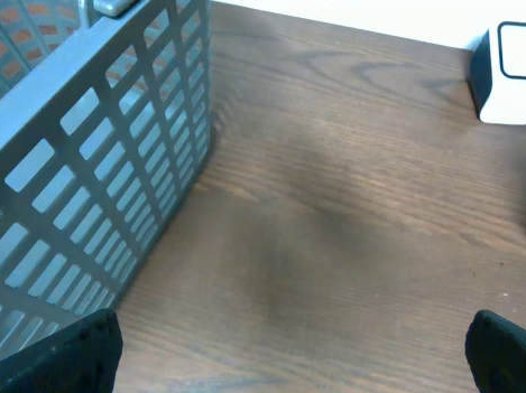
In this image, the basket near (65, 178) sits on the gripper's left.
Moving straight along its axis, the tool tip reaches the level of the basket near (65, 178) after 0.107 m.
